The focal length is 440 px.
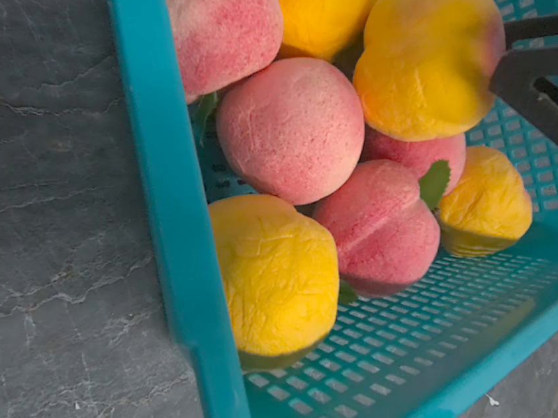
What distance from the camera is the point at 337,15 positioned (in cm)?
23.6

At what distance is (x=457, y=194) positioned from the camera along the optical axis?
1.044ft

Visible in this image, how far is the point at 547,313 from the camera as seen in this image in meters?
0.247

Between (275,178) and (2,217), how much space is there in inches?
4.82

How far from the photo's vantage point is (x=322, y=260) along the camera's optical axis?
19.2 cm

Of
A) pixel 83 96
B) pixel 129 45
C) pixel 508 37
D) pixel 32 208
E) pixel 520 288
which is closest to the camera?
pixel 129 45

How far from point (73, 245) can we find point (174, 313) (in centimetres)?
10.2

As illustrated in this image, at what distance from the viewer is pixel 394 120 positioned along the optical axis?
233mm

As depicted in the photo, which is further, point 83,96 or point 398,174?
point 398,174

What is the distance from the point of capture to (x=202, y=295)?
0.411 feet

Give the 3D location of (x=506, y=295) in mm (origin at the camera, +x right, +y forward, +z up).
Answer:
(132, 270, -47)

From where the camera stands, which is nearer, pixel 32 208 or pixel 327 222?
pixel 32 208

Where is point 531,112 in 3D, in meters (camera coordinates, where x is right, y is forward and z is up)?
(0.104, 0.190, 0.038)

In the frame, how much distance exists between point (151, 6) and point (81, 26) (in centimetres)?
11.5

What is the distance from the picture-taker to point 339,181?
23.0 cm

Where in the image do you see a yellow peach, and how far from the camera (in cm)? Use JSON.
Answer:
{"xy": [427, 57], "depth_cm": 21.2}

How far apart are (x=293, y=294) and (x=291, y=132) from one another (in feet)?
0.232

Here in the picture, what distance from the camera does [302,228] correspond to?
0.194 metres
